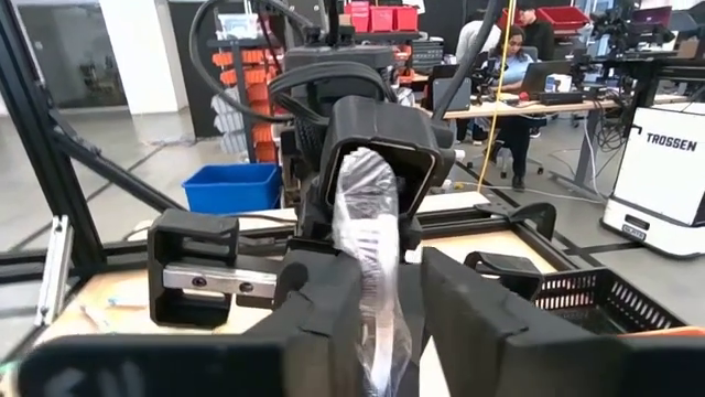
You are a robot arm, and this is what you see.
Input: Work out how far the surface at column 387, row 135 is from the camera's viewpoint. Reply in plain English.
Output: Relative to the camera, the surface at column 387, row 135 sits at a depth of 15 centimeters.
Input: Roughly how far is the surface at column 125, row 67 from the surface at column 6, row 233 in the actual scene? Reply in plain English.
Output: Going straight from the surface at column 125, row 67 to the surface at column 6, row 233 covers 300 centimeters.
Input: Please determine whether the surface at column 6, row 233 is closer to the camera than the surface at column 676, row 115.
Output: Nope.
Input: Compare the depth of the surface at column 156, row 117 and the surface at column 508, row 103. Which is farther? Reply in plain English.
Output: Comparing the surface at column 508, row 103 and the surface at column 156, row 117, the more distant object is the surface at column 156, row 117.
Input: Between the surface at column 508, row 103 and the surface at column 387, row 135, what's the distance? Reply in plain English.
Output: Measured point to point, the surface at column 508, row 103 and the surface at column 387, row 135 are 242 centimeters apart.
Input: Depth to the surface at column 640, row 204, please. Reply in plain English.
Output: In this image, the depth of the surface at column 640, row 204 is roughly 210 centimeters.
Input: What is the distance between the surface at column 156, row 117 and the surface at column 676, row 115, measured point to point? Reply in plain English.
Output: As the crow flies, the surface at column 156, row 117 to the surface at column 676, row 115 is 567 centimeters.
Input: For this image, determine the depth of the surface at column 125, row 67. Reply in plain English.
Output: The distance from the camera to the surface at column 125, row 67 comes out to 466 centimeters.
